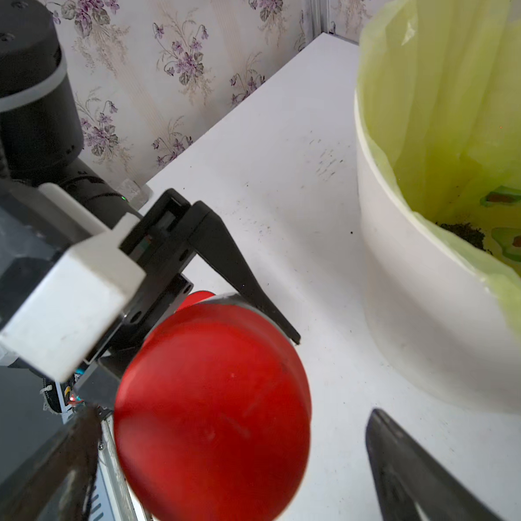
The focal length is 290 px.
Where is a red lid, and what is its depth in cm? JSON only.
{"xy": [213, 397], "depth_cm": 9.7}
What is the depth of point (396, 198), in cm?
12.7
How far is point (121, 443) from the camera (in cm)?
9.7
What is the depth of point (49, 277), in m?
0.080
